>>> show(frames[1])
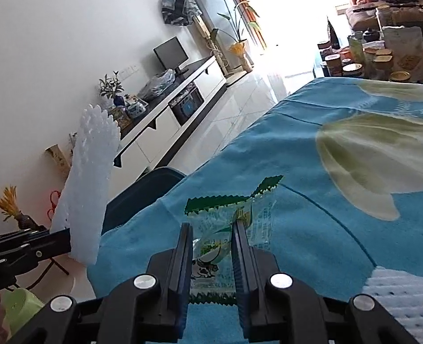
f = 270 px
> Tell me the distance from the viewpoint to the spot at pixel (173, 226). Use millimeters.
267 mm.
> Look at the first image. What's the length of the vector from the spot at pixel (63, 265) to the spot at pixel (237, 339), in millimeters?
1704 mm.
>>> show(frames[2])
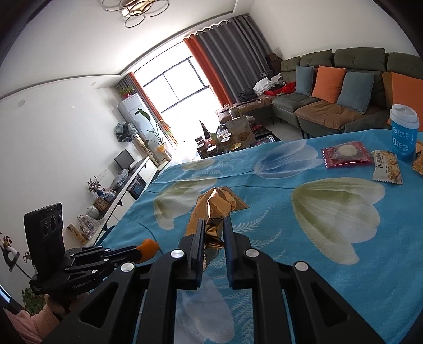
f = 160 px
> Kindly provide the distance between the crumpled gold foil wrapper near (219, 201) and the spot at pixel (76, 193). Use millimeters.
2195 mm.
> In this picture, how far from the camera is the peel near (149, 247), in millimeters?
205 mm.
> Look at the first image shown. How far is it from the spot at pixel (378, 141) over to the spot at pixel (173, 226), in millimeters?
217 mm.
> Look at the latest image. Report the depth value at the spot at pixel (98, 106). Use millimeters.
2258 mm.
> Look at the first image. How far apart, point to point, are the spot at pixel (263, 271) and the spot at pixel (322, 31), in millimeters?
3808 mm.
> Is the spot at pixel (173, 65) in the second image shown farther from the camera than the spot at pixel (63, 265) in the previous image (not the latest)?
Yes.
